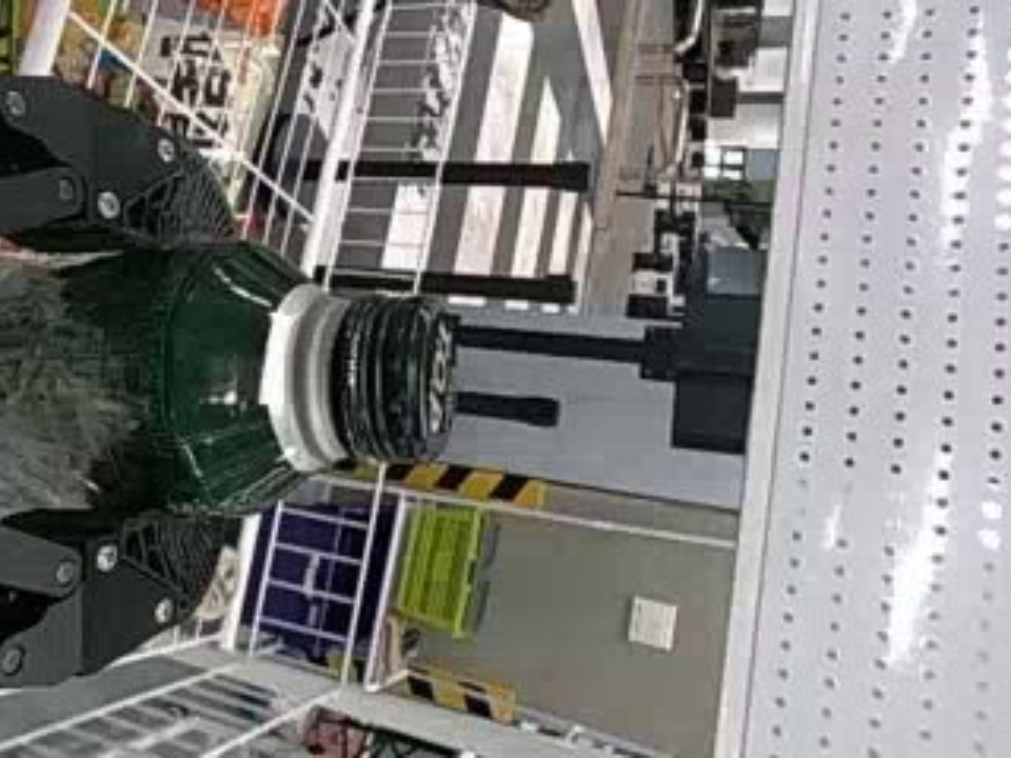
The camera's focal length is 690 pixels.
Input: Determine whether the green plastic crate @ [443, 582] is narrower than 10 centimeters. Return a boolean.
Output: false
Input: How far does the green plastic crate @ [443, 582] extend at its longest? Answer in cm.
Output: about 31.3 centimeters
